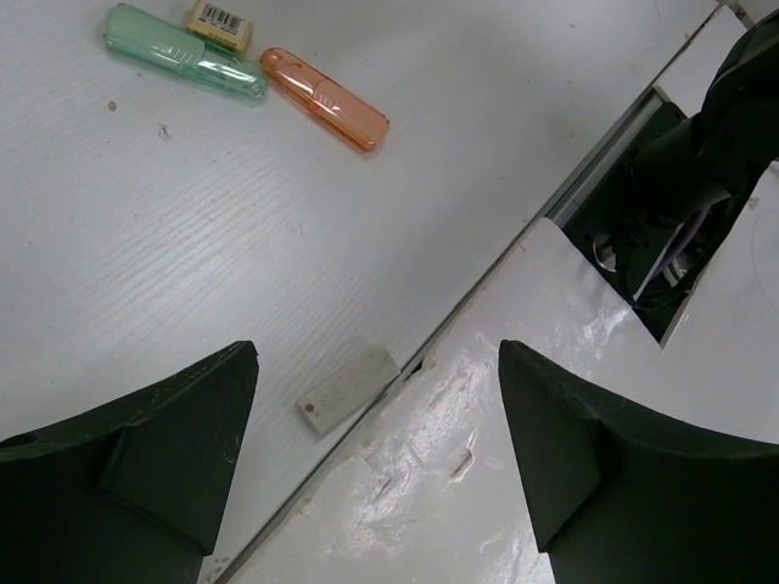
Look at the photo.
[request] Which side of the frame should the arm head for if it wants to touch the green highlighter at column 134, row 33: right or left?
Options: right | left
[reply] left
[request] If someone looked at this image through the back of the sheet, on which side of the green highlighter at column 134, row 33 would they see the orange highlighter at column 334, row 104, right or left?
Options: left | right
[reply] left
